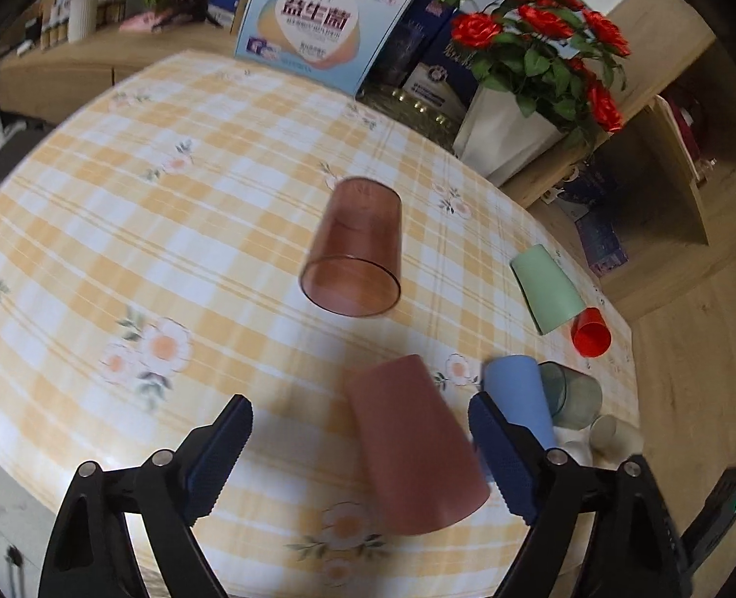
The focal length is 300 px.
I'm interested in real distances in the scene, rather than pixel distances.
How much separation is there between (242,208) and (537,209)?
641mm

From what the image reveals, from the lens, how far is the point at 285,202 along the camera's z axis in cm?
25.7

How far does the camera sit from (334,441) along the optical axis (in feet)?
0.614

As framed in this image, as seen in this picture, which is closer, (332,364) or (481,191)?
(332,364)

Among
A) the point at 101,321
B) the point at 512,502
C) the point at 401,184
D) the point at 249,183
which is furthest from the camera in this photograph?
the point at 401,184

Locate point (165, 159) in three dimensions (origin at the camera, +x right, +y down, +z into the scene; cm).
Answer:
(-19.3, -13.8, 21.9)

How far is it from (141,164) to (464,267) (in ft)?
1.179

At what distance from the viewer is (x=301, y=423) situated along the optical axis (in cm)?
18.3

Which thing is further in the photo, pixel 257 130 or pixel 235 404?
pixel 257 130

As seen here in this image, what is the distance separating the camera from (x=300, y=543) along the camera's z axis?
0.143 m

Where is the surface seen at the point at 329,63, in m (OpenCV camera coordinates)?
(-0.065, -0.428, 0.419)

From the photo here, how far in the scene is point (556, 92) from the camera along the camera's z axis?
0.801ft

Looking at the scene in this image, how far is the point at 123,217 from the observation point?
18.0cm

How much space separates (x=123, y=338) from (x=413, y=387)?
0.191 meters

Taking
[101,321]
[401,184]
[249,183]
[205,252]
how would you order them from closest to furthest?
[101,321] < [205,252] < [249,183] < [401,184]

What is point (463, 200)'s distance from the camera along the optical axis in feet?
1.310

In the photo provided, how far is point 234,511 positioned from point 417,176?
40.0 centimetres

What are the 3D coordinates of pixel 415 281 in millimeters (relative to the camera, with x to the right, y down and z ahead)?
(45, -17, 283)

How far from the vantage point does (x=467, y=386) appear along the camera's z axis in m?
0.258

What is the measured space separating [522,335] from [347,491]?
0.876 ft

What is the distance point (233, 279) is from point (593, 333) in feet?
1.662

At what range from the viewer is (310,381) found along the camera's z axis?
0.199 meters
